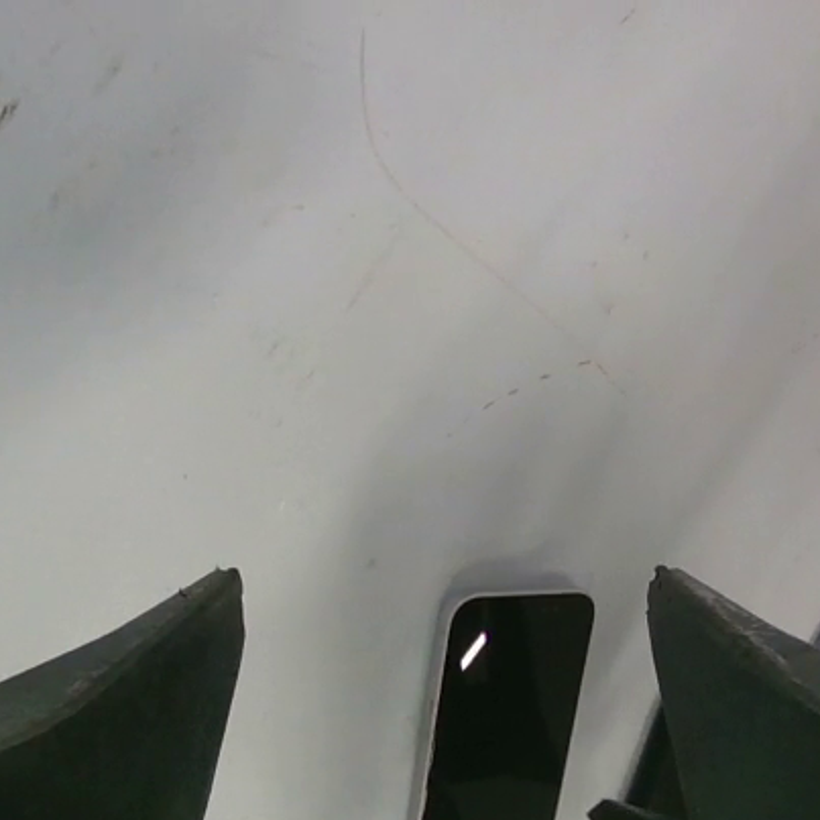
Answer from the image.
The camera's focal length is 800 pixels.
Side of the phone seen at <513, 650> with respect to the end effector: left or right? Reply in plain English.
=> Pretty sure it's right.
Tell me the distance between the camera and the phone seen at <513, 650>. Reply in plain English.
=> Its depth is about 318 millimeters.
